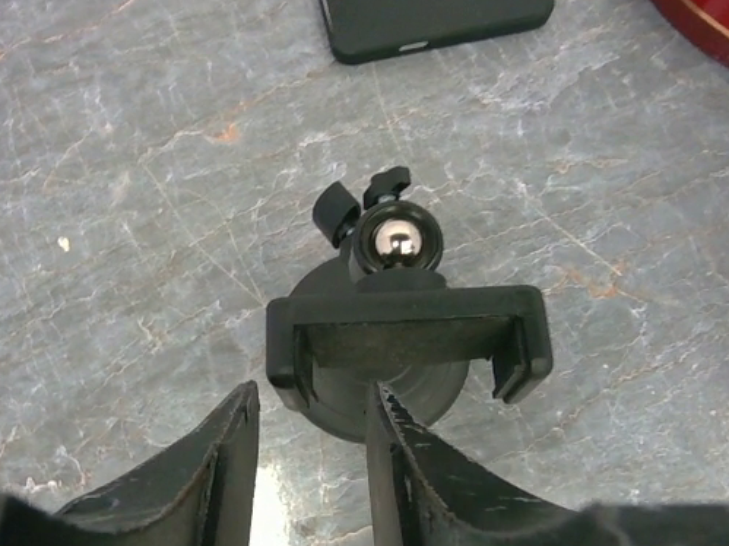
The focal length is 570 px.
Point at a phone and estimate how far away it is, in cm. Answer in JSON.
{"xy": [380, 15], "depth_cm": 37.7}
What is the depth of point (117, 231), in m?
0.36
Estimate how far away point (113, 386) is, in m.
0.34
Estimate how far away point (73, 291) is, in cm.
35.6
